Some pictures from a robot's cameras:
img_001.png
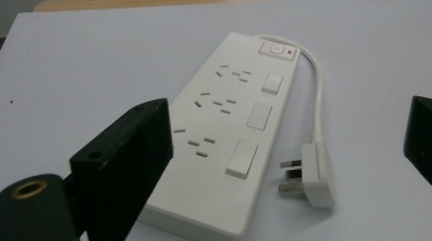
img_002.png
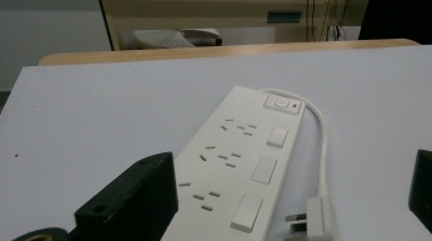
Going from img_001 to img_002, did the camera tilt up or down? up
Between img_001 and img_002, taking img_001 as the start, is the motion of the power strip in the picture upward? no
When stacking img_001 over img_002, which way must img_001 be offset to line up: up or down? down
